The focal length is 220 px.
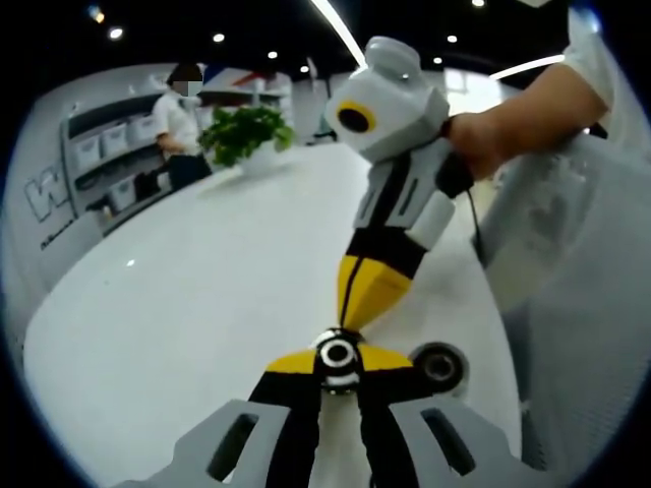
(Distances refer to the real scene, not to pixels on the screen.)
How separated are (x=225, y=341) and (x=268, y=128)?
27.25 inches

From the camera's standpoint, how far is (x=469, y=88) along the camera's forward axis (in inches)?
117.75

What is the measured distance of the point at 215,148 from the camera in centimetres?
64.4

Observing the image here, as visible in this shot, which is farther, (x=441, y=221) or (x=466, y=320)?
(x=466, y=320)

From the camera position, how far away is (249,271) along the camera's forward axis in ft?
0.780

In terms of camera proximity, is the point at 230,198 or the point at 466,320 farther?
the point at 230,198

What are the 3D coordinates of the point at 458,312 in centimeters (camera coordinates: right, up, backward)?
(10.6, -5.2, -15.6)

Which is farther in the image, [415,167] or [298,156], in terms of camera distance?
[298,156]

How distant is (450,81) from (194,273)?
212.97 inches

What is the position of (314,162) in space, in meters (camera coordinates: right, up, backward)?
(-0.080, 0.385, -0.884)

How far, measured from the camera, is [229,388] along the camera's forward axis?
0.117 m

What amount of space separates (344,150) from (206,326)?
1206mm

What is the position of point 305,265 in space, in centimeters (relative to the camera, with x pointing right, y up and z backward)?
(-3.0, -1.7, -23.8)

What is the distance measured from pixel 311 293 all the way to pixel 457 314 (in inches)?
5.21

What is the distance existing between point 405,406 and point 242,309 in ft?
0.563

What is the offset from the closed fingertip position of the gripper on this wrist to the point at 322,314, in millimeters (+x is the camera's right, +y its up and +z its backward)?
(-12, 5, -60)

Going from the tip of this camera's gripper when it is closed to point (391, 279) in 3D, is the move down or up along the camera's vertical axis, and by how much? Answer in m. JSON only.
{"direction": "up", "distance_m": 0.043}

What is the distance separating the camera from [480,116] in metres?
0.124

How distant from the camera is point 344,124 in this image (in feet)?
0.434

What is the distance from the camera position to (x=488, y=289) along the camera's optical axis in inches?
6.68

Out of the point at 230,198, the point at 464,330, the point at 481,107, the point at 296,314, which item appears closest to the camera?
the point at 464,330

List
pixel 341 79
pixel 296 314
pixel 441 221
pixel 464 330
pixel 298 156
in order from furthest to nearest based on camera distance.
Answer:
1. pixel 341 79
2. pixel 298 156
3. pixel 296 314
4. pixel 464 330
5. pixel 441 221

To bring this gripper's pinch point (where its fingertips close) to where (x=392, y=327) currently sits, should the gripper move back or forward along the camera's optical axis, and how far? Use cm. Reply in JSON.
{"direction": "forward", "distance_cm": 4.0}

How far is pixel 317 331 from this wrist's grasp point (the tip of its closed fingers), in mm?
47

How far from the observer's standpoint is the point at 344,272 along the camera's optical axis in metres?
0.147

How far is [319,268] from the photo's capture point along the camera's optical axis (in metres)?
0.231

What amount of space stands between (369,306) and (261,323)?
0.101 meters
